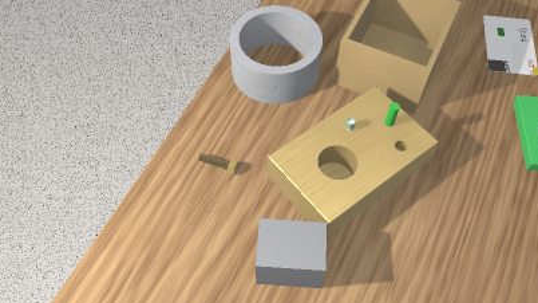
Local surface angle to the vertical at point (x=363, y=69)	0°
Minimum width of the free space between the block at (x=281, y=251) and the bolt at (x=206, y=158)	7 centimeters
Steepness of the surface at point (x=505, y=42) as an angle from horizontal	0°
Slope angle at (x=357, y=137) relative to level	1°
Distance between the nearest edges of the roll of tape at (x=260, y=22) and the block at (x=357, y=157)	5 centimeters
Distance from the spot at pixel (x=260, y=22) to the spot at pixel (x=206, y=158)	17 centimeters
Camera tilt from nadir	33°
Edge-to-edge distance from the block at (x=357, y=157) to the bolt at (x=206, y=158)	3 centimeters
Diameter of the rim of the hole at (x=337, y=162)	4 centimeters
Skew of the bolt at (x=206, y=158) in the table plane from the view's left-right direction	20°
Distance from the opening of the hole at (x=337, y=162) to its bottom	3 centimeters
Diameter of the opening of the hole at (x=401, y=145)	1 centimeter
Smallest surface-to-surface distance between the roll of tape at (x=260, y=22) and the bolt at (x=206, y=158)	8 centimeters
